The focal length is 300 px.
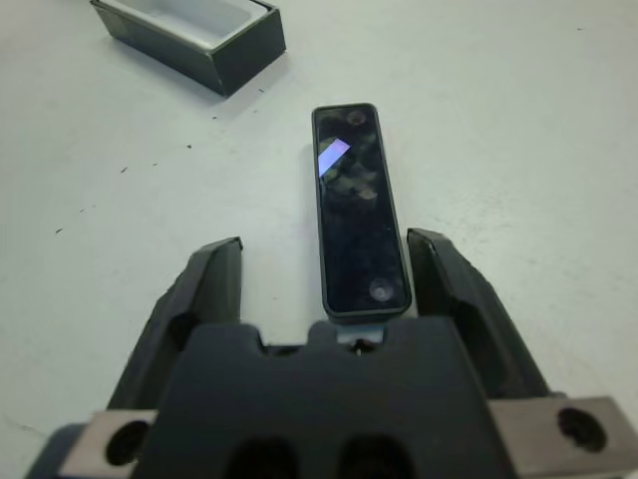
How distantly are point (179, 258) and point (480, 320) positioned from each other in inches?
4.13

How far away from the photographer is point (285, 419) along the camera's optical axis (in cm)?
4.6

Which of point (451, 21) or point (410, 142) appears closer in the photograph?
point (410, 142)

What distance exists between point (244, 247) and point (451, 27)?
176 millimetres

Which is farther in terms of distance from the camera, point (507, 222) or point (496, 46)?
point (496, 46)

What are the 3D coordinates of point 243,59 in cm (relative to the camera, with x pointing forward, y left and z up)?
(14.8, 4.3, 9.8)

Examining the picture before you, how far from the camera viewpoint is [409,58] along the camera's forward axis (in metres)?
0.16

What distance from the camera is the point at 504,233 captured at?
0.377 feet

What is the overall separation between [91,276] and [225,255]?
0.06 m

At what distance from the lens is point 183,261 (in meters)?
0.11

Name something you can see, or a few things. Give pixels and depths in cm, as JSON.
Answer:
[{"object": "small lit screen", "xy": [334, 154], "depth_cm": 11.5}]

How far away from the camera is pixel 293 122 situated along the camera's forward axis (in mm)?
143

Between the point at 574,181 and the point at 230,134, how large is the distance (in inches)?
6.09

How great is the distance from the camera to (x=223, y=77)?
144mm

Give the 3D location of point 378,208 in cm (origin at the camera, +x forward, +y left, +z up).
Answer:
(10.3, -1.7, 1.7)

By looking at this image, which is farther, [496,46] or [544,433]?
[496,46]

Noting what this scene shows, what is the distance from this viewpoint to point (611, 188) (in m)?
0.12

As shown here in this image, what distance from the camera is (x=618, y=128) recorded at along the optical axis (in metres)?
0.14
